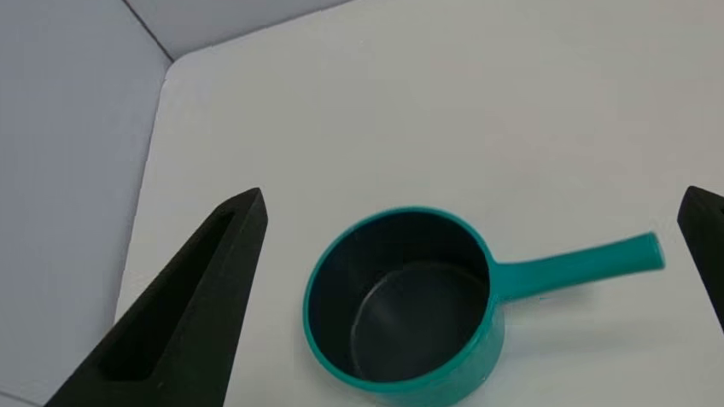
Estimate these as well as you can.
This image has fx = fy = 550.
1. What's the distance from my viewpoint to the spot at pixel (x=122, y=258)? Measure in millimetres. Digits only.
511
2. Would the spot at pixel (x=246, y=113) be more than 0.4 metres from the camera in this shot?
yes
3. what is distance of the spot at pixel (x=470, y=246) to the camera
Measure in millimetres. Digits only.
321
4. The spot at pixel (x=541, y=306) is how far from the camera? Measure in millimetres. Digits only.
335
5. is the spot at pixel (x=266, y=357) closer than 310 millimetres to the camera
no
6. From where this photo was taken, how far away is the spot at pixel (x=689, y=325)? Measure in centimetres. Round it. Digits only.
29
